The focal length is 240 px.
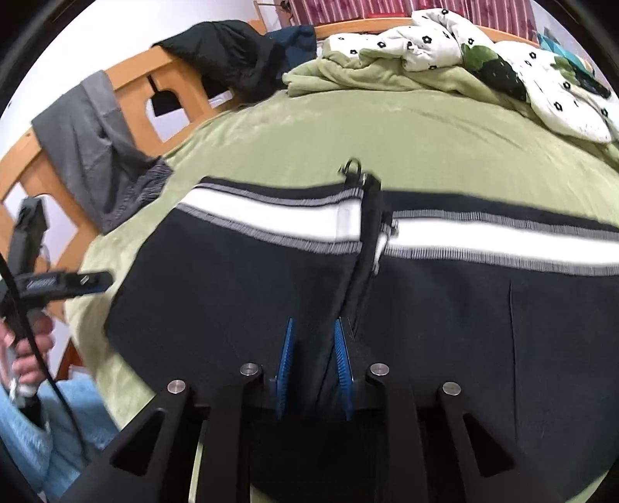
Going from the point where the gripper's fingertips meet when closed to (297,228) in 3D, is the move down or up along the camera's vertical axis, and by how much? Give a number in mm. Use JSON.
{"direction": "up", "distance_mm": 64}

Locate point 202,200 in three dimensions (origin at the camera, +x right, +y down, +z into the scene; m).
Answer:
(-0.133, -0.076, 0.257)

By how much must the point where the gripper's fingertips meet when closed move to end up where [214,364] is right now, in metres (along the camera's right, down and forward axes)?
(-0.065, 0.028, 0.006)

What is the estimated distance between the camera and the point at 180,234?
225 mm

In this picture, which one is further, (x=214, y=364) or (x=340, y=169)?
(x=340, y=169)

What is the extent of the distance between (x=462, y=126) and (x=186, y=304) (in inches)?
18.58

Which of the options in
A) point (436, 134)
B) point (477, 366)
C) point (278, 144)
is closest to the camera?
point (477, 366)

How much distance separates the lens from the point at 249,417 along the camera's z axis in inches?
2.39

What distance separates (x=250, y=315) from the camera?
0.152 metres

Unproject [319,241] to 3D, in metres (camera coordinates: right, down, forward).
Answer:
(0.004, -0.016, 0.170)

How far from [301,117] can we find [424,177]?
36.3 centimetres

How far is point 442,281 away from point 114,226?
1.905 ft

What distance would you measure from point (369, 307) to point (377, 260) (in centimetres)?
3.5

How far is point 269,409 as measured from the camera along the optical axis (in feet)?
0.207

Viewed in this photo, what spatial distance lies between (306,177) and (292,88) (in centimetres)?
57.2

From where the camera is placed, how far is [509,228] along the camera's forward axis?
14.6 centimetres

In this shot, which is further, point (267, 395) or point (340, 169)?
point (340, 169)

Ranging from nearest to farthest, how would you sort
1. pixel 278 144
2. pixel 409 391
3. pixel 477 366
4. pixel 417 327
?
pixel 409 391 < pixel 477 366 < pixel 417 327 < pixel 278 144

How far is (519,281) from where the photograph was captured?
12.6 cm

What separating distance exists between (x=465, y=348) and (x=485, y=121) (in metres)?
0.457

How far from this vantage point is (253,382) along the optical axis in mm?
70

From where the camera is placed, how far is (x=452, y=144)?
278 mm

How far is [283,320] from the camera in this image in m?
0.143

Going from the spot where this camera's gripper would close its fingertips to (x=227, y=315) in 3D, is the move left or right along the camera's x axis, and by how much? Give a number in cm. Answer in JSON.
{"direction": "left", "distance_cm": 6.1}

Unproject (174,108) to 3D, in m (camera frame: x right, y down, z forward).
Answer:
(-0.461, -0.514, 0.565)

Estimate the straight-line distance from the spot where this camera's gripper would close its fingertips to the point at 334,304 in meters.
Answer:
0.020

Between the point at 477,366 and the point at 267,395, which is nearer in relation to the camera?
the point at 267,395
